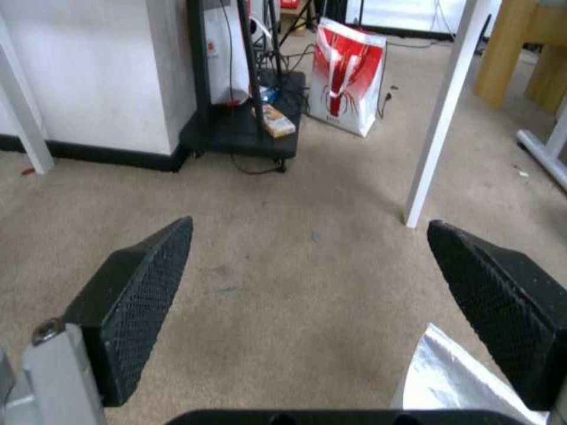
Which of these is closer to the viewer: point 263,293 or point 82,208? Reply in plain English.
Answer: Point 263,293, it seems.
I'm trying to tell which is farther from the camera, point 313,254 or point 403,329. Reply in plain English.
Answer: Point 313,254, it's more distant.
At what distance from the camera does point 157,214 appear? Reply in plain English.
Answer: I'd say 86.5 cm.
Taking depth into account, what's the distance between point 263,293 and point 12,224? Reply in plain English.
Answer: About 74.5 cm.
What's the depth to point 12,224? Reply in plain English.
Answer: Roughly 80.9 cm from the viewpoint.
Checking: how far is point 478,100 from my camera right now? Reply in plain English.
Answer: It's roughly 166.8 cm from the lens.
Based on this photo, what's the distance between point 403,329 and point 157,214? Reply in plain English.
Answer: Somewhere around 71.7 cm.
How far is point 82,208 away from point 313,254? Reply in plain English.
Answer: ~70.8 cm
